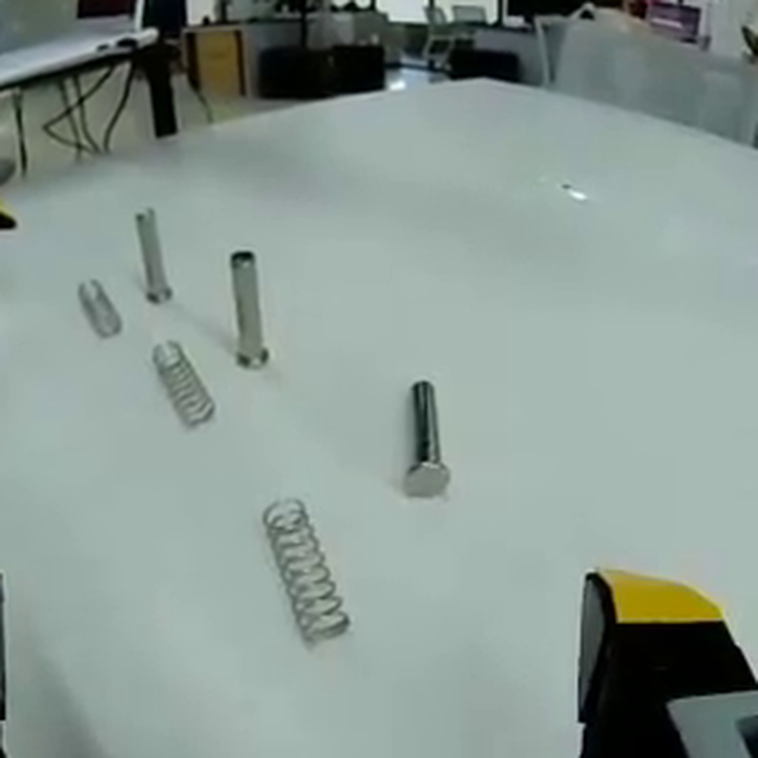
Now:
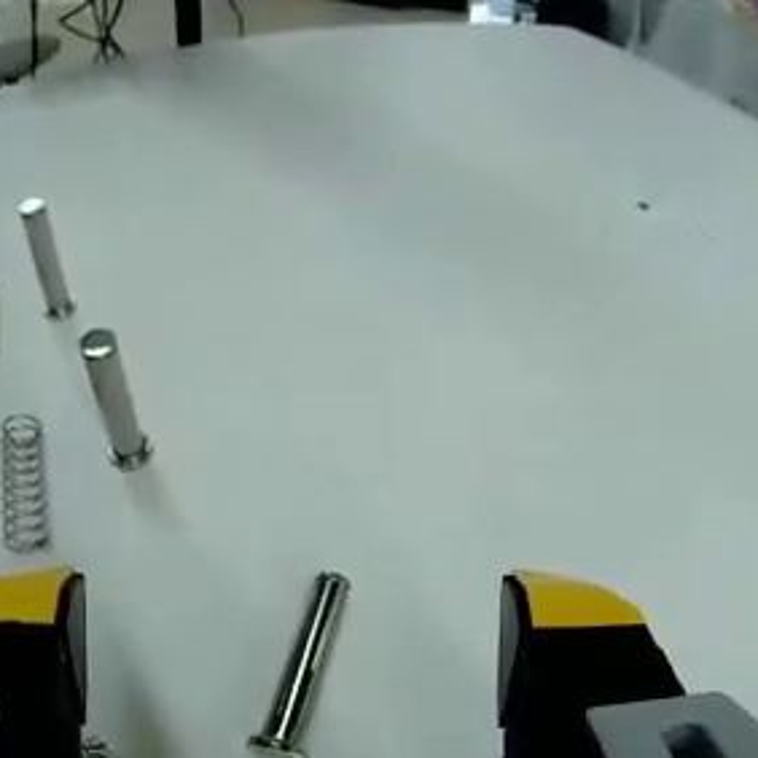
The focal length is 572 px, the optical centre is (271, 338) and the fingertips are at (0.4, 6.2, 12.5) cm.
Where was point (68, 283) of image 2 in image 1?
[157, 282]
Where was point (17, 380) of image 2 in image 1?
[146, 337]
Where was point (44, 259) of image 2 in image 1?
[150, 251]
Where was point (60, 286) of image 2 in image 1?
[160, 274]
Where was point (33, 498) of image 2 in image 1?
[195, 391]
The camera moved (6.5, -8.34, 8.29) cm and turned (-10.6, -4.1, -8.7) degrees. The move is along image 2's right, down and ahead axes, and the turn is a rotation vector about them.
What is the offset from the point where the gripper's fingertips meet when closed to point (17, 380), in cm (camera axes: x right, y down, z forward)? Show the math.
Same point in image 1: (146, 337)
Lens distortion: too large to triangulate
Estimated depth ≈ 22.7 cm
Right of the camera ≈ -10.9 cm
Down from the camera ≈ 1.8 cm
Offset = (right, down, depth) - fingertips = (-10.9, 1.8, 22.7) - (0.4, 6.2, 12.5) = (-11.3, -4.4, 10.2) cm
Would closing now pinch that exact spot? no
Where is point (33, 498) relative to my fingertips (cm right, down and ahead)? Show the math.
Same point in image 1: (195, 391)
Lens distortion: significant, but it mostly cancels in the depth
With the camera's turn undone = (195, 391) rotated by (10.6, 4.1, 8.7) degrees = (237, 276)
Parallax in y = 276 - 498 = -222 px
Pixels from centre = 276 - 338 = -62 px
Depth = (focal length · move down - pixels from centre · move ahead) / parallax = (572 · (-8.34) - (-62) · 8.29) / (-222) = (-4770.48 - (-513.98)) / (-222) = -4256.5 / (-222) = 19.2 cm
Right of the camera ≈ -8.8 cm
Down from the camera ≈ 5.9 cm
Offset = (right, down, depth) - fingertips = (-8.8, 5.9, 19.2) - (0.4, 6.2, 12.5) = (-9.2, -0.3, 6.7) cm
Would closing now pinch that exact spot? no
